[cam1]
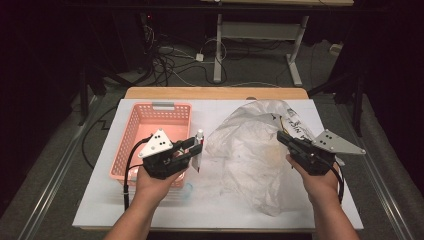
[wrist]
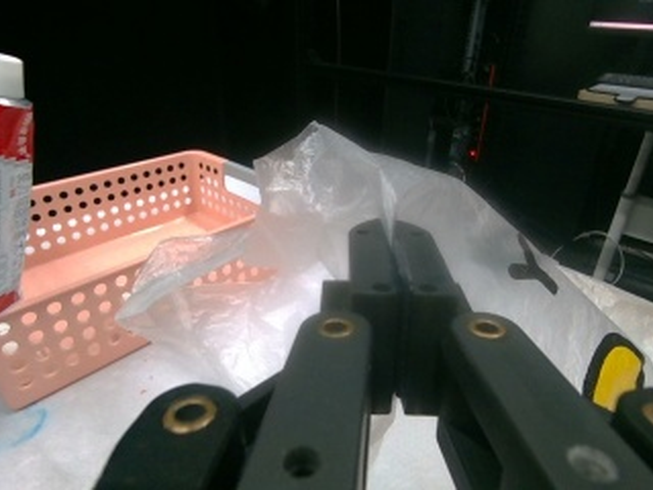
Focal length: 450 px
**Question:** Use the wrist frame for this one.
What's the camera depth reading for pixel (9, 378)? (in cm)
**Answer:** approximately 30 cm

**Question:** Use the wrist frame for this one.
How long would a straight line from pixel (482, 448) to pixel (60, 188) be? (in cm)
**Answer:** approximately 50 cm

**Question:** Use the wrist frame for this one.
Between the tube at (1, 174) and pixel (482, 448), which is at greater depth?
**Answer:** the tube at (1, 174)

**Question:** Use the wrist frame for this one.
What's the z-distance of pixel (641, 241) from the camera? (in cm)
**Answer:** approximately 156 cm

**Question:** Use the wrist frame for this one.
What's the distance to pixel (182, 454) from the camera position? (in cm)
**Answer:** approximately 5 cm

